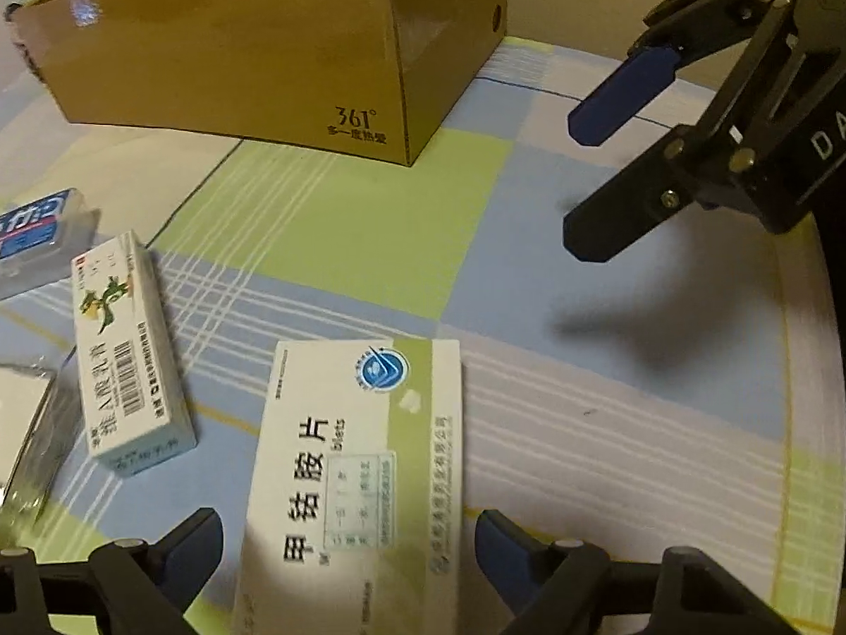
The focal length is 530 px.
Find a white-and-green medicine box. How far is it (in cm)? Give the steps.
Position in the image: (356, 476)
Edge pixels: (250, 495), (462, 505)
Size in pixels = √((462 - 250)² + (505 - 495)²) = 212 px
Actual size ≈ 7.0 cm
Distance from the camera = focal length · actual size / size in pixels = 530 · 7.0 / 212 = 17.5 cm
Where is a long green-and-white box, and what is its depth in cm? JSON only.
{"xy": [130, 356], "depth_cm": 21.1}
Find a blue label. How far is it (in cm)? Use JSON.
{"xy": [25, 236], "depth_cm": 26.2}
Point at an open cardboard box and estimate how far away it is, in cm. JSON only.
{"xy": [257, 60], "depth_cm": 25.6}
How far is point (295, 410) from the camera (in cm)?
18.7
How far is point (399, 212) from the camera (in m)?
0.266
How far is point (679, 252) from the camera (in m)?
0.230
